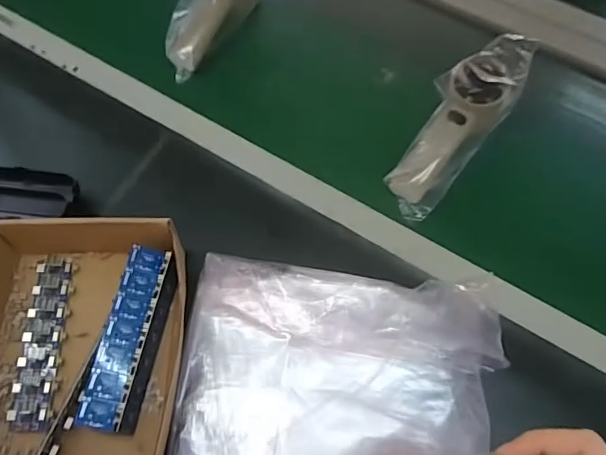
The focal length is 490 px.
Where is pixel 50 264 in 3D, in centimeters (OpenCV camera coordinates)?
(-23.0, 3.4, 44.1)

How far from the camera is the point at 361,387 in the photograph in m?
0.391

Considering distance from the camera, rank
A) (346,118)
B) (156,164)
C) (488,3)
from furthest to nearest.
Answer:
1. (488,3)
2. (346,118)
3. (156,164)

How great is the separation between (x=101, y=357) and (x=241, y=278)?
130 mm

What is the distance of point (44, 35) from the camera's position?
59.5cm

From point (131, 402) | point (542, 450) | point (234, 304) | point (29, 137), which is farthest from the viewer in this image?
point (29, 137)

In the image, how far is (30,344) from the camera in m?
0.402

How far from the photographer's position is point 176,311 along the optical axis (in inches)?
16.42

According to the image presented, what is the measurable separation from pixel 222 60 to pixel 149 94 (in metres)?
0.096

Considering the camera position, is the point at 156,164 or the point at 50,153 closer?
the point at 156,164

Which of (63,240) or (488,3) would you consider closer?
(63,240)

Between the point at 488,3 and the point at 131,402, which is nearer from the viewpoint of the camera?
the point at 131,402

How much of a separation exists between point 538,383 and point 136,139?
0.449m

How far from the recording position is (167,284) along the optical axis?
1.365ft

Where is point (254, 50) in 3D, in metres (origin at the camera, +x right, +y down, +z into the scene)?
(-0.056, -0.202, 0.583)

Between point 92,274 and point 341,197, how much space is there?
0.248 m

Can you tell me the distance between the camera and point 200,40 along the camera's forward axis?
57.2cm

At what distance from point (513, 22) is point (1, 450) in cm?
71.0

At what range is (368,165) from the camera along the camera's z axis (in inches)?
22.66

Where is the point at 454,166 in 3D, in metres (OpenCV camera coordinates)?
(0.149, -0.059, 0.497)

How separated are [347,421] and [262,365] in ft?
0.270

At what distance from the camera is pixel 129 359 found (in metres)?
0.381

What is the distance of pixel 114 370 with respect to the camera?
1.229ft
